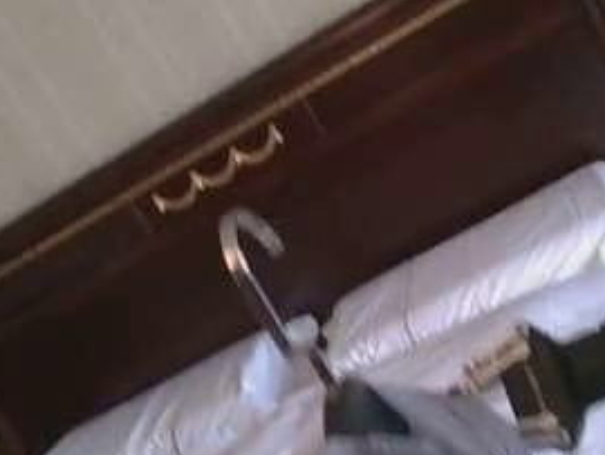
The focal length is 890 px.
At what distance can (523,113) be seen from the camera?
1.899m

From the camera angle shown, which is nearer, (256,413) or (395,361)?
(395,361)

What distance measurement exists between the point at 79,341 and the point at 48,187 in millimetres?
388

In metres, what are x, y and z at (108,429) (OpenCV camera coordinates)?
(-0.452, 0.479, 2.123)

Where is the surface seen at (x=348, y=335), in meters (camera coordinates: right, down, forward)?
(0.092, 0.212, 1.729)

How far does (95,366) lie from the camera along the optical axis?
90.69 inches

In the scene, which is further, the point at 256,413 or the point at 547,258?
the point at 256,413

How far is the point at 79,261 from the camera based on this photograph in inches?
87.44

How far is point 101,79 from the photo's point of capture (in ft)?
7.024

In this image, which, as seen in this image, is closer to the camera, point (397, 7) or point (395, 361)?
point (395, 361)

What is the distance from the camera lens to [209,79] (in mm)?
2086

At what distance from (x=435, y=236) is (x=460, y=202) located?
0.099m

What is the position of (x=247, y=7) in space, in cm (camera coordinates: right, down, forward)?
(-11.2, -47.6, 202.4)

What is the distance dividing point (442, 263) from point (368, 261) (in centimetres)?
31.0

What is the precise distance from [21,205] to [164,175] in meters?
0.406

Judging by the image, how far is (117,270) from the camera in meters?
2.207

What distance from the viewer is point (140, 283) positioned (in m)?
2.208

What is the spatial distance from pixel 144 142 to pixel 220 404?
0.635 metres

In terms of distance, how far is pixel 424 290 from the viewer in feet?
5.582

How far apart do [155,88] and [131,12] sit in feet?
0.559

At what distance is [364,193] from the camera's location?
2025mm
